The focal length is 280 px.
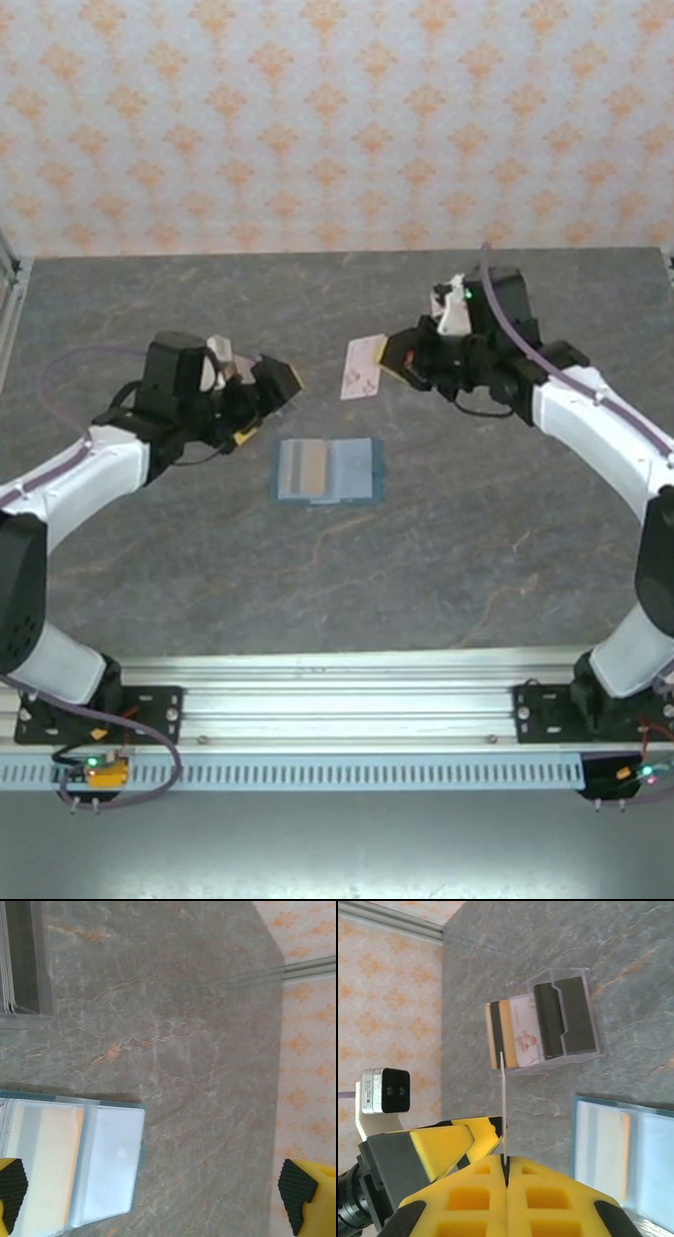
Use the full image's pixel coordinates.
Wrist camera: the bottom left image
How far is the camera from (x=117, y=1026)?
25.3 centimetres

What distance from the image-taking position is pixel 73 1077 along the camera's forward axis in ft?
0.706

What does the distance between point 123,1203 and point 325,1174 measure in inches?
8.06

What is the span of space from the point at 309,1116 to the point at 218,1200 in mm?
381

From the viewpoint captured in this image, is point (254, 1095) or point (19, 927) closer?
point (19, 927)

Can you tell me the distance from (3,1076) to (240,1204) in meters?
0.490

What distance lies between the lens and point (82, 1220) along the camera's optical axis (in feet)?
0.691

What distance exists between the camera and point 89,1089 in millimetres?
229

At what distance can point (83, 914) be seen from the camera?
220 millimetres

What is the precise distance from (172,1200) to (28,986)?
283 millimetres

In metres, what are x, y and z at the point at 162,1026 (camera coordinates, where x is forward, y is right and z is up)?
(0.310, -0.006, 0.048)

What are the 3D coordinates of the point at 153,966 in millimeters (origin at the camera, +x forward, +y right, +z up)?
(295, -16, 111)

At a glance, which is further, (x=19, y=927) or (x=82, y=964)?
(x=82, y=964)

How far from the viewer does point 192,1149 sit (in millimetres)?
369

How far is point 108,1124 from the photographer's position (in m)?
0.230

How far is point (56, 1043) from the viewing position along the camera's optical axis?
0.665 ft

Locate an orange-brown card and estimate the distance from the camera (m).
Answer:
[57, 1160], 0.189 m

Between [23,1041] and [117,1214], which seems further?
[117,1214]
